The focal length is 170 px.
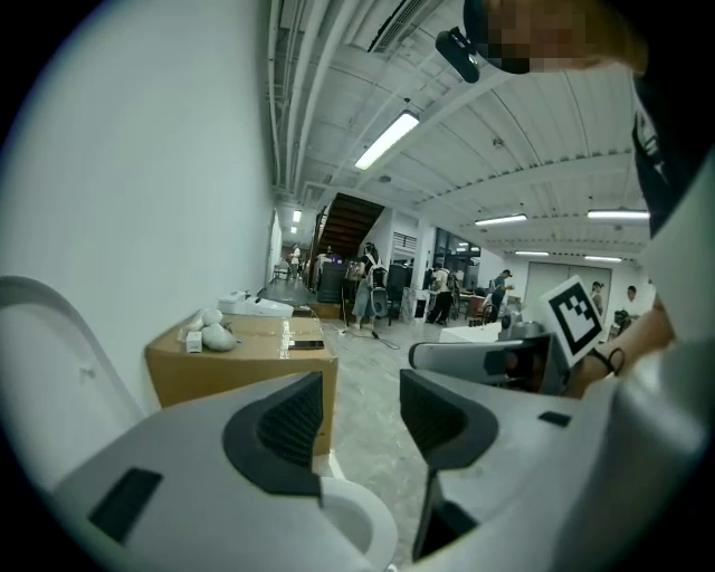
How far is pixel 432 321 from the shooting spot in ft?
13.438

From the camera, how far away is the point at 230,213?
120.9cm

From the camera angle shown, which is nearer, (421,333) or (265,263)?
(421,333)

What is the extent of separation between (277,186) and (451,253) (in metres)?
5.007

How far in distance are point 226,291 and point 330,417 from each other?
144.4cm

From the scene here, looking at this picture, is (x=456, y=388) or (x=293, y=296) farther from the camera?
(x=293, y=296)

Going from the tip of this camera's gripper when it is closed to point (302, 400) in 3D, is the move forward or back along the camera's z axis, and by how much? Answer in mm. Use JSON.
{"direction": "back", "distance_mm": 26}

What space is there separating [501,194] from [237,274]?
4581mm

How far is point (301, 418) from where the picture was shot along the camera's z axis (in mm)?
81

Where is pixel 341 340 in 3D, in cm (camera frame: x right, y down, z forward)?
(-30.2, 77.9, 240.2)

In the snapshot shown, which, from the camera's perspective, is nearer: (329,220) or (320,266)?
(320,266)

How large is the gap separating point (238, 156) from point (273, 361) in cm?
162.8

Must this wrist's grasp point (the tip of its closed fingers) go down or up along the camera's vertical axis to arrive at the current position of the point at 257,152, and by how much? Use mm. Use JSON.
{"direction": "up", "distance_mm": 1612}

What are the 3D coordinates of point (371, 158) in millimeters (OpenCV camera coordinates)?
(130, -1758, 1953)

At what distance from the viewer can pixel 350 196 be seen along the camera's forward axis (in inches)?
144.17

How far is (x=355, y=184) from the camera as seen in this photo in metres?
3.214

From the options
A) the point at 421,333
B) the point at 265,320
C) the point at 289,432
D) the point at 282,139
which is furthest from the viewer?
the point at 421,333

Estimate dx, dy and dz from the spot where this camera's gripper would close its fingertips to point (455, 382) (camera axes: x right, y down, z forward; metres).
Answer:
(0.045, 0.001, -0.028)

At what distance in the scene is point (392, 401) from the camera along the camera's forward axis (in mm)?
1247

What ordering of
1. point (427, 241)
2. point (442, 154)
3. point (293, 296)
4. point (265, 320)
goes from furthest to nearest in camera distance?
point (427, 241)
point (293, 296)
point (442, 154)
point (265, 320)

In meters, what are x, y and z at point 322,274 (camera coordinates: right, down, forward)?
(-0.809, -0.270, 3.384)

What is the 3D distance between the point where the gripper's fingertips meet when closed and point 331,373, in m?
0.648

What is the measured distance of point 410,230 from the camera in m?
4.679

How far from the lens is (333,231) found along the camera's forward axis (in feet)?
14.693

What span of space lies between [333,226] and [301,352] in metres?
4.160

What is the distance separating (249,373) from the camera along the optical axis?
0.520 m

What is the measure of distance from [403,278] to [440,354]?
4284mm
